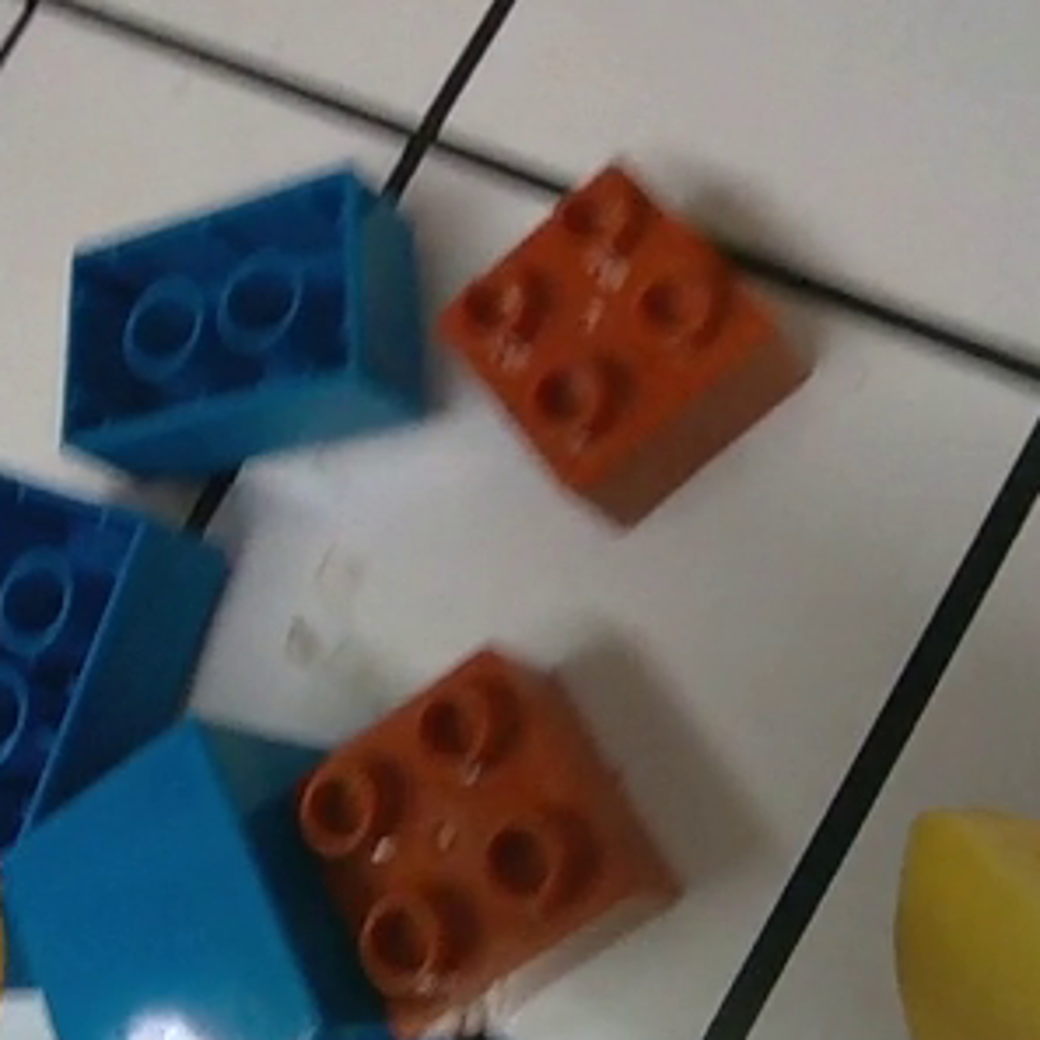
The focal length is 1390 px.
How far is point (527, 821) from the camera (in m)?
0.144
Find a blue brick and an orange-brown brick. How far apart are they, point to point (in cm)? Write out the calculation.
Blue brick: pixel (250, 327), depth ≈ 18.9 cm
Orange-brown brick: pixel (484, 845), depth ≈ 14.6 cm
Gap across the image ≈ 6.4 cm
Depth gap = 18.9 − 14.6 = 4.3 cm
Total distance = √(gap across the image² + depth gap²) = √(6.4² + 4.3²) = 7.7 cm
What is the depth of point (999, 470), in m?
0.157
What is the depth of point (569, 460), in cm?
16.2
